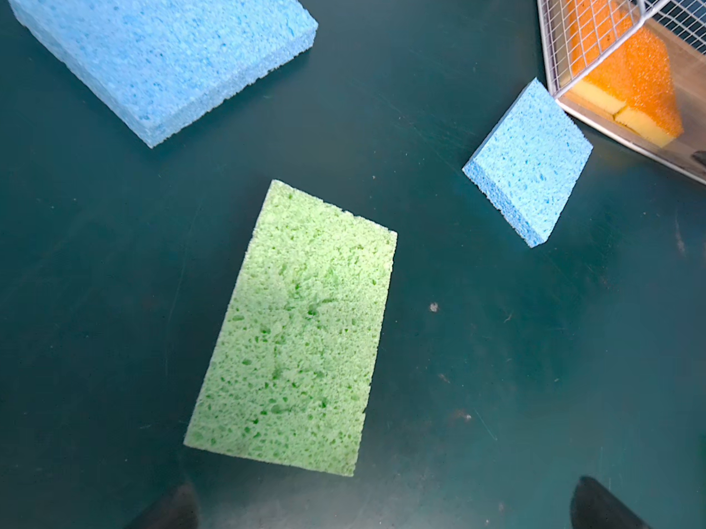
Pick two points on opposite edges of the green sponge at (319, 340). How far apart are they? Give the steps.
Physical span: about 6.7 cm
Edge pixels: (227, 311), (375, 358)
Span in pixels = sqrt((375 - 227)^2 + (358 - 311)^2) = 155 px
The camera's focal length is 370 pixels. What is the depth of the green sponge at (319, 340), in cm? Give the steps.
Depth = focal length * physical span / span in pixels = 370 * 6.7 / 155 = 16.0 cm
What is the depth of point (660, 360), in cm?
29.6
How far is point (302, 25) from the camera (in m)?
0.211
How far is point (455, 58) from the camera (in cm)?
28.4
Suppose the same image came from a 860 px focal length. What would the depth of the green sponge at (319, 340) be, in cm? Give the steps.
Depth = focal length * physical span / span in pixels = 860 * 6.7 / 155 = 37.2 cm
